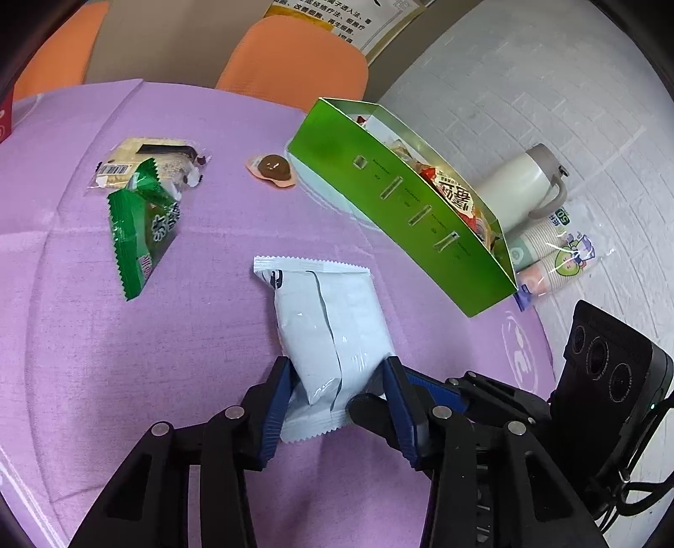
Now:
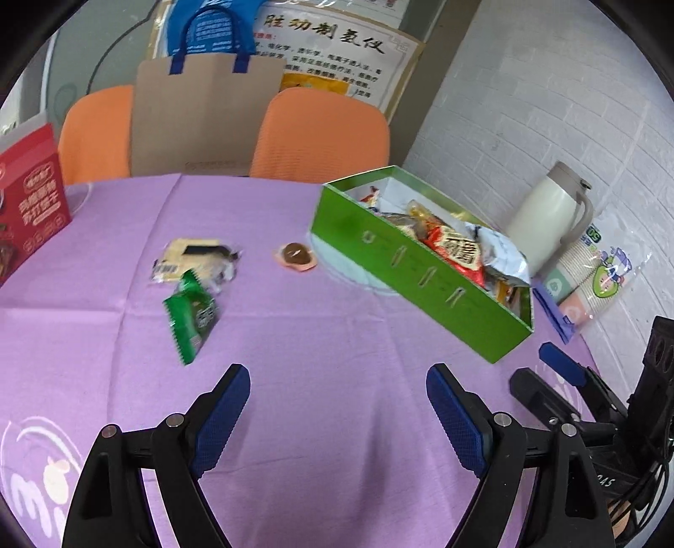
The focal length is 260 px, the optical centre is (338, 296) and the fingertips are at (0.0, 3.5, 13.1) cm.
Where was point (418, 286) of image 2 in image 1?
[408, 224]
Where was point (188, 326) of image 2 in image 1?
[138, 237]
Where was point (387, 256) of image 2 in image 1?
[378, 186]
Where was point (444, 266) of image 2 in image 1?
[442, 206]
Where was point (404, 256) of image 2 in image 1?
[398, 188]
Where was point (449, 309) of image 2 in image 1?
[435, 254]
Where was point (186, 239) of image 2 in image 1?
[142, 138]
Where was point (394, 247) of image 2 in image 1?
[389, 177]
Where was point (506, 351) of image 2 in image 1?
[485, 306]
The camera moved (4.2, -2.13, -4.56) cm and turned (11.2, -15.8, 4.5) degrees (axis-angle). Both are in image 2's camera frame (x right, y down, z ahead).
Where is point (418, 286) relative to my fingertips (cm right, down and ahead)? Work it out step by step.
In image 1: (408, 224)
Lens distortion: small
Corrected for the turn = (408, 224) rotated by (-11.2, 15.8, -4.5) degrees = (484, 263)
Disparity in x = 484 - 418 = 66 px
Pixels from centre = 484 - 338 = 146 px
Depth = (focal length * move right - pixels from centre * move ahead) / disparity = (260 * 4.2 - 146 * (-4.56)) / 66 = (1092 - (-665.76)) / 66 = 1757.76 / 66 = 26.6 cm
Right of the camera: about 8.5 cm
Down from the camera: about -1.1 cm
From the fingertips = (right, down, depth) - fingertips = (8.5, -1.1, 26.6) - (0.0, 3.5, 13.1) = (8.5, -4.6, 13.5) cm
Would closing now pinch that exact spot? no
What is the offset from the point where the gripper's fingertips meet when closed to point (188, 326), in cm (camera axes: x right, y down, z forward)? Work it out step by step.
In image 1: (138, 237)
Lens distortion: too large to triangulate
Depth by eye: about 16.3 cm
Right of the camera: about -10.7 cm
Down from the camera: about 2.1 cm
From the fingertips = (right, down, depth) - fingertips = (-10.7, 2.1, 16.3) - (0.0, 3.5, 13.1) = (-10.7, -1.4, 3.2) cm
Would closing now pinch that exact spot? no
